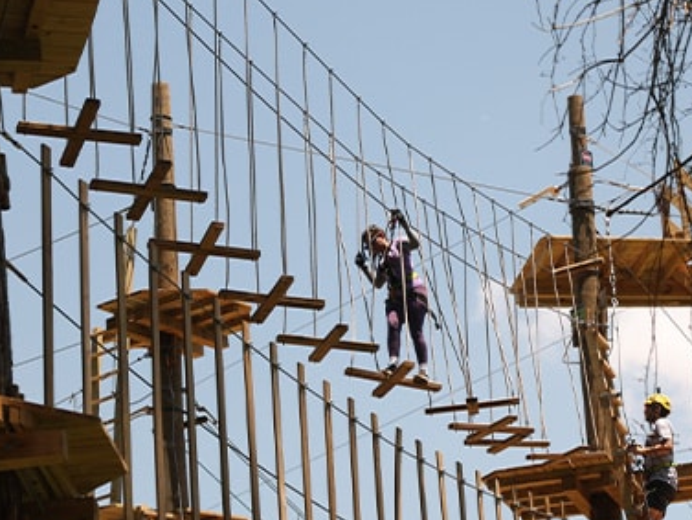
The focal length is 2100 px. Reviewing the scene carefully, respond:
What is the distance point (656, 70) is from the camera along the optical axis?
256 inches

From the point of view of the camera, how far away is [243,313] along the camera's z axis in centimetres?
1491

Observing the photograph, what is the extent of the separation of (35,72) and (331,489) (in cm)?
452

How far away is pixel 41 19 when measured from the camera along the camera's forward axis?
10510 millimetres

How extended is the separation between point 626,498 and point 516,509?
921mm

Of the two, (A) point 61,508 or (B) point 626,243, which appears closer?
(A) point 61,508

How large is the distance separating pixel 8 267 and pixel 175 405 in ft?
23.1

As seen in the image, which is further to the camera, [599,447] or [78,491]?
[599,447]

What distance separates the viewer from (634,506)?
57.1 feet

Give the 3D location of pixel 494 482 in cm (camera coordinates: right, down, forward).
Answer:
(126, 188, 1775)

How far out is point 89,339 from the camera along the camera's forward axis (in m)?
10.5

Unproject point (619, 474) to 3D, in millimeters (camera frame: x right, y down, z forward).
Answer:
(2297, 1805, 17609)

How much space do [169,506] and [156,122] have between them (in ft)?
10.3

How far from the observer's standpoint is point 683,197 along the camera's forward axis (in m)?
6.28

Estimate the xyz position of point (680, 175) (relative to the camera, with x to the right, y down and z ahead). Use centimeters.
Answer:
(102, -26, 639)

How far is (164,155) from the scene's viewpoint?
1700cm

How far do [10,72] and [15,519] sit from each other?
280 centimetres

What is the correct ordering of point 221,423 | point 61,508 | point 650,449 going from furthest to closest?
1. point 650,449
2. point 221,423
3. point 61,508

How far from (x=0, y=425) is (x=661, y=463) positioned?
978 cm

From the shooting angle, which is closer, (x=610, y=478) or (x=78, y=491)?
(x=78, y=491)

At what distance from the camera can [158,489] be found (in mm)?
12192

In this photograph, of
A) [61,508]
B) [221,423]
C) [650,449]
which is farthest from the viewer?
[650,449]

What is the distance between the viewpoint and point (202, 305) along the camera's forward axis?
15305 mm
